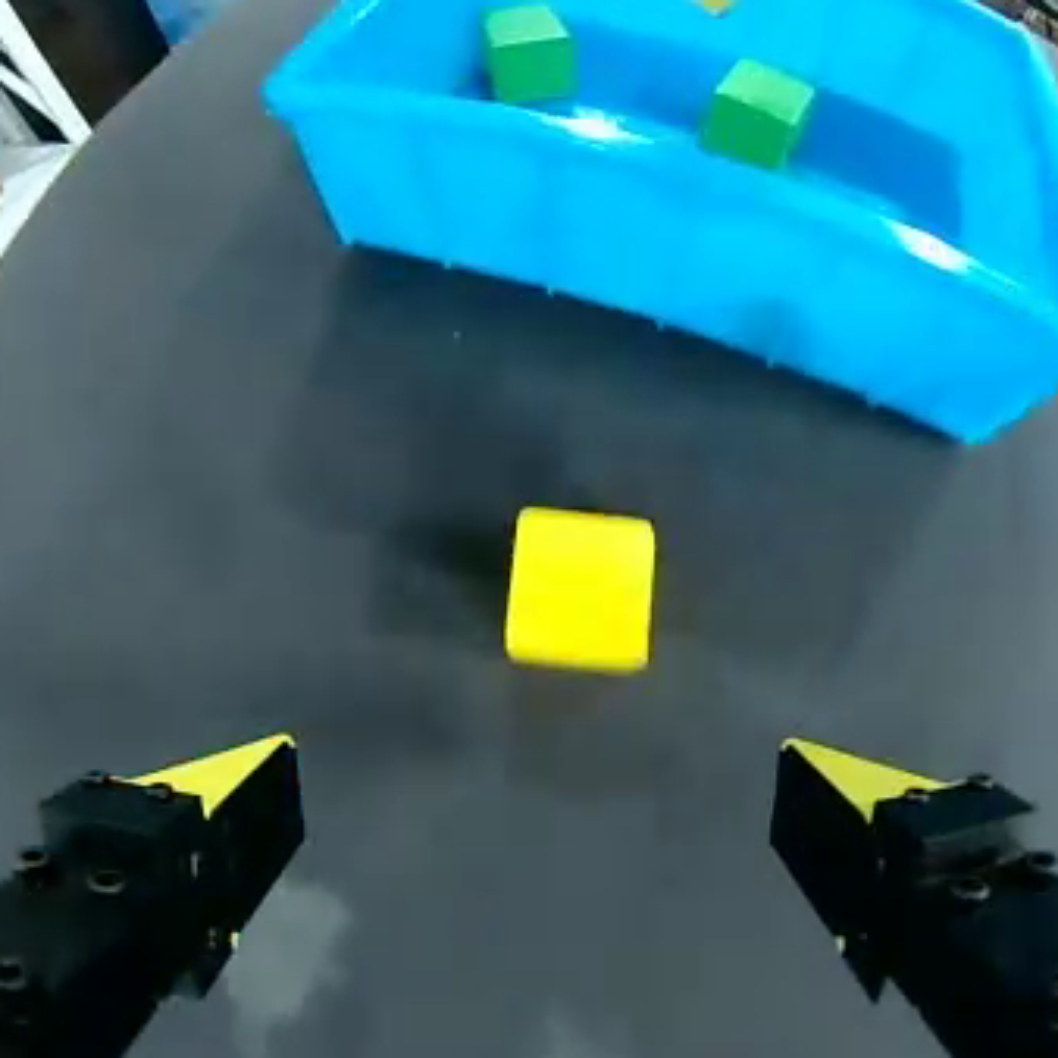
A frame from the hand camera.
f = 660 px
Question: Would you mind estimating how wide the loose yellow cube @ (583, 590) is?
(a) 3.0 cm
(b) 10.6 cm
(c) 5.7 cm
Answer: (a) 3.0 cm

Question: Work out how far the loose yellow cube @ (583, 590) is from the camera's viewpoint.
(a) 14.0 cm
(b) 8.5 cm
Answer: (a) 14.0 cm

